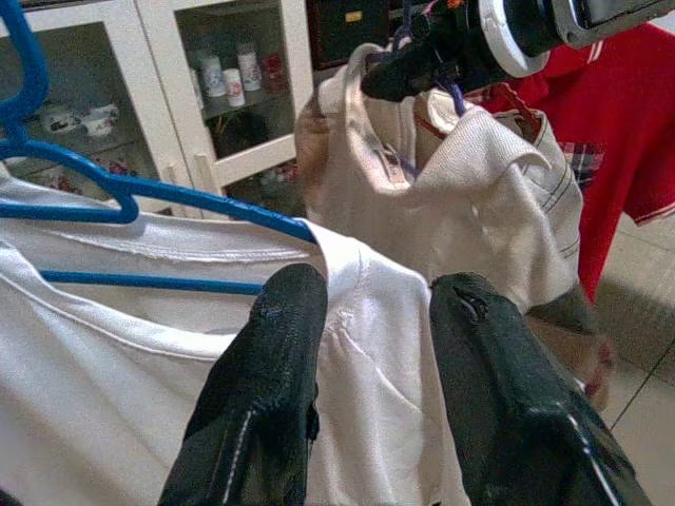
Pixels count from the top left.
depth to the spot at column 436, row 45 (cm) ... 28.6
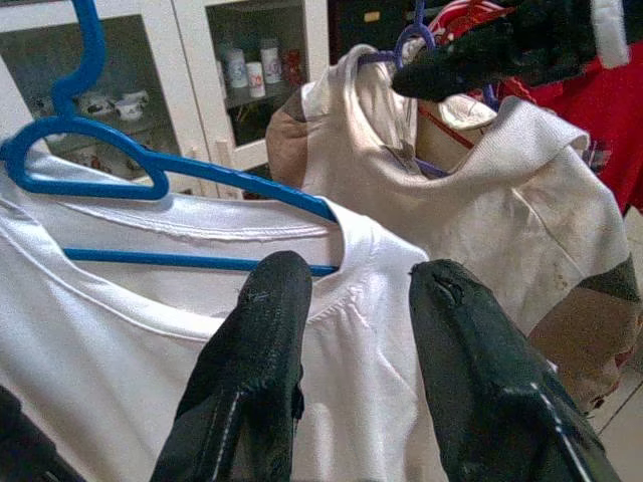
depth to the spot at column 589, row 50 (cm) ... 21.6
